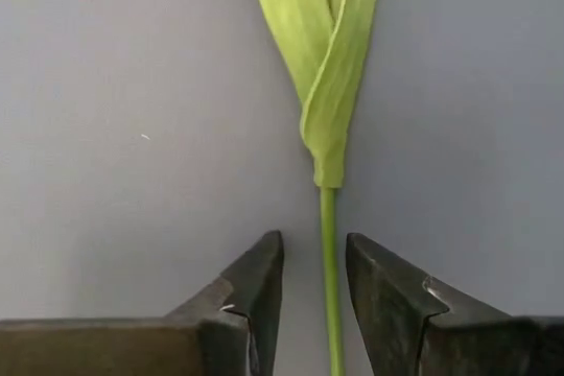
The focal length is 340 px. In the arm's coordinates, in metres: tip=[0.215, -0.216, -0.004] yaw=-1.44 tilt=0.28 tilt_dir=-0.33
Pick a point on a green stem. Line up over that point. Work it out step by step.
Green stem: at (328, 238)
Where the gripper would land: (313, 250)
Gap right in the image: about 0.003 m
Gap up in the image: about 0.004 m
Image right, in the arm's axes = (cos(yaw), sin(yaw)) = (cos(-1.44), sin(-1.44)) = (0.130, -0.991)
Image up, in the arm's axes = (-sin(yaw), cos(yaw)) = (0.991, 0.130)
Move = gap right * image right + gap up * image up = 0.003 * (0.130, -0.991) + 0.004 * (0.991, 0.130) = (0.004, -0.002) m
Target = tip + move = (0.215, -0.216) + (0.004, -0.002) = (0.219, -0.218) m
Length of the move = sqrt(0.004^2 + (-0.002)^2) = 0.004 m
Already lined up (within 0.02 m)? 0.004 < 0.02, so yes
